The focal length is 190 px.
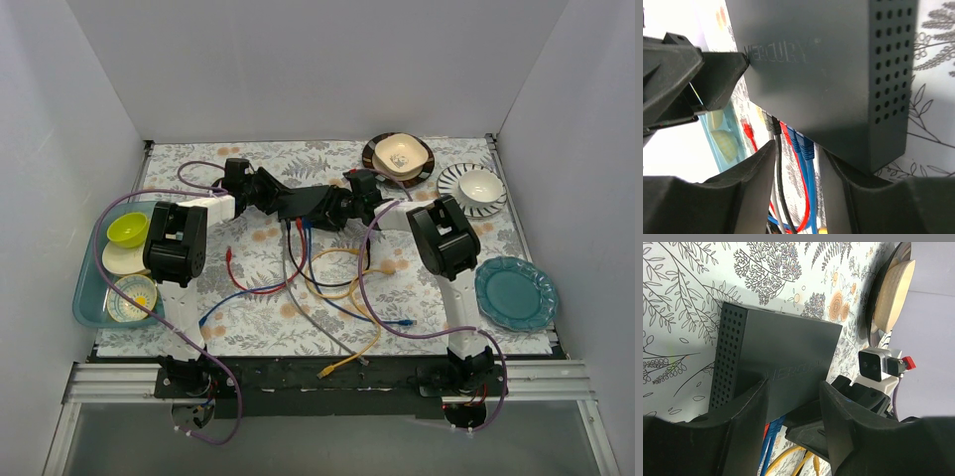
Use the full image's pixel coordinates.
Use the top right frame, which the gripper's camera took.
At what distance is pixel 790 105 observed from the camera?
12.6 cm

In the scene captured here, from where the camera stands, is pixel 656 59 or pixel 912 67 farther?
pixel 656 59

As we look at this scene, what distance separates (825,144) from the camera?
4.04 inches

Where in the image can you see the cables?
[801,146]

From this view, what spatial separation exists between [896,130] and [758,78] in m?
0.115

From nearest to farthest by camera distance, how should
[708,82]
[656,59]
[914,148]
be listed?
[914,148] < [656,59] < [708,82]

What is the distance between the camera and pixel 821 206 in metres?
0.198

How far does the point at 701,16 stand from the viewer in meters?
0.466

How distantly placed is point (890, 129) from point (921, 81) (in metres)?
0.021

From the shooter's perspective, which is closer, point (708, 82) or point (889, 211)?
point (889, 211)

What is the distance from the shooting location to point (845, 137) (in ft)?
0.284

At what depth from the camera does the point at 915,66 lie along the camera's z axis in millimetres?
72

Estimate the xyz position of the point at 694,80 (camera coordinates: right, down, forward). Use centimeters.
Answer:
(-10.7, -4.0, 19.5)

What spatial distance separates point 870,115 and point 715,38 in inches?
16.58

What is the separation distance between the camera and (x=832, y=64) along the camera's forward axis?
0.255ft

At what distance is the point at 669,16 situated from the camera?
1.657 feet

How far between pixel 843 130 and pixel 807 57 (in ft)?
0.125

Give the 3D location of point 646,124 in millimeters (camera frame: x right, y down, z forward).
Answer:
(-120, 4, 148)
